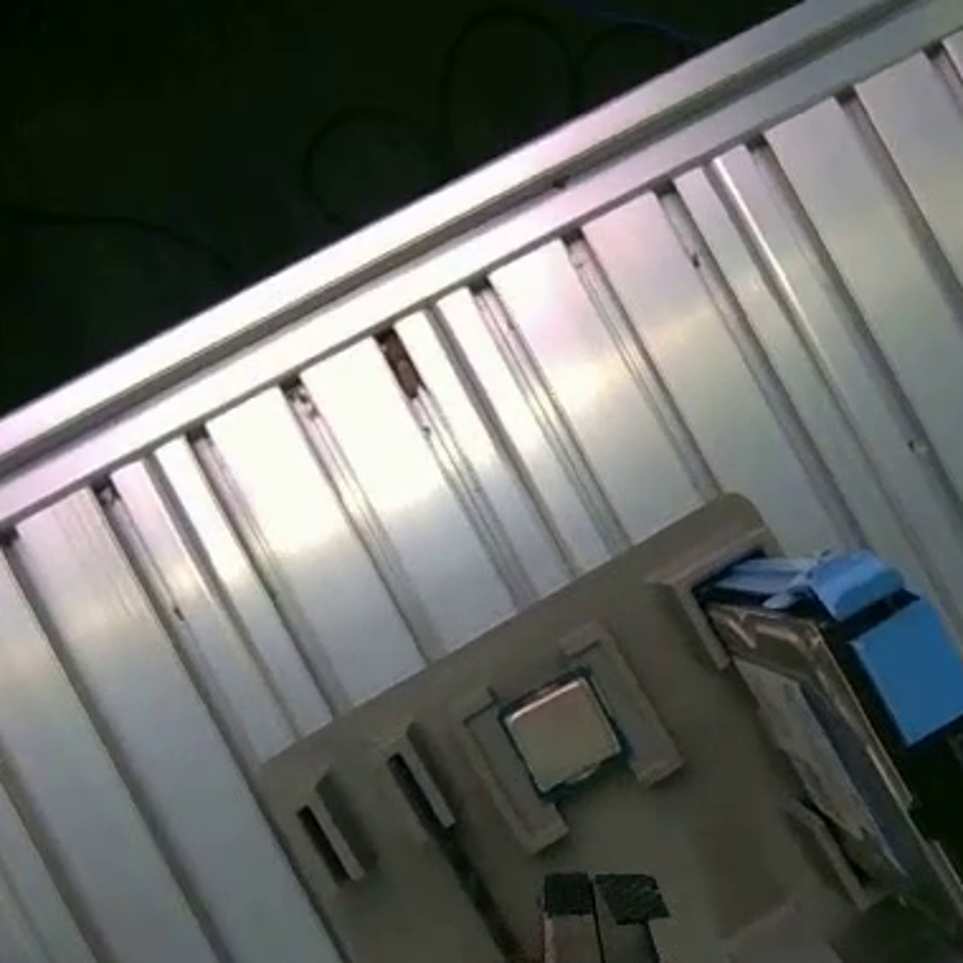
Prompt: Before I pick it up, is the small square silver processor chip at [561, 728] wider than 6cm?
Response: no

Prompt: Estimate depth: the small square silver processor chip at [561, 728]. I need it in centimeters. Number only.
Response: 35.3

